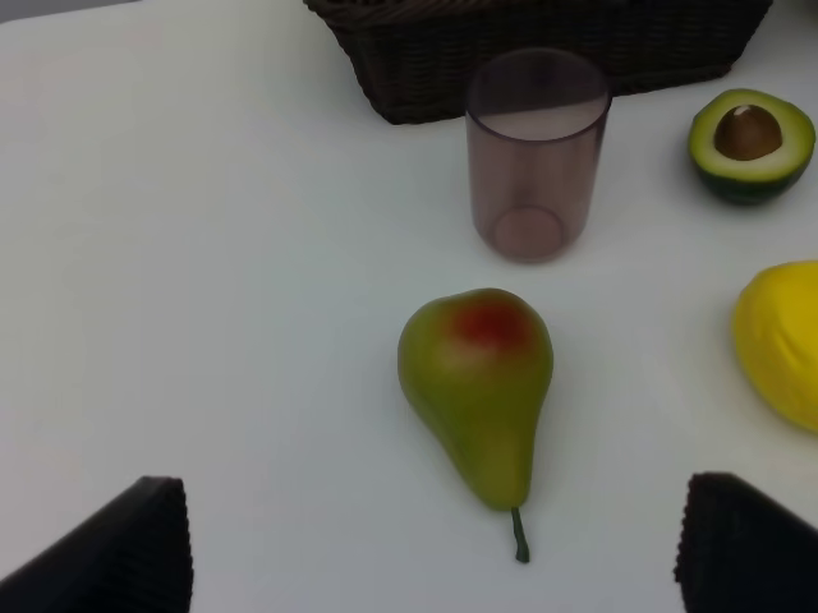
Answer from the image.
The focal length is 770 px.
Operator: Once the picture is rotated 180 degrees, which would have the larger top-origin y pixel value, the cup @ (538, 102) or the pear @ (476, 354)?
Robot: the cup
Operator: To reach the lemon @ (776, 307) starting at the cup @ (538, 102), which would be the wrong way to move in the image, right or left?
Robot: left
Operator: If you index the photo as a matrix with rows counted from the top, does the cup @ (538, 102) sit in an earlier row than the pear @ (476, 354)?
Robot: yes
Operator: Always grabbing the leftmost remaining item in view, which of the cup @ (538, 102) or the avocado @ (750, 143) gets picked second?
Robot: the avocado
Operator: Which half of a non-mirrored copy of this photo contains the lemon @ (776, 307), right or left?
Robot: right
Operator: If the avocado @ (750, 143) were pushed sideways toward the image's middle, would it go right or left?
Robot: left
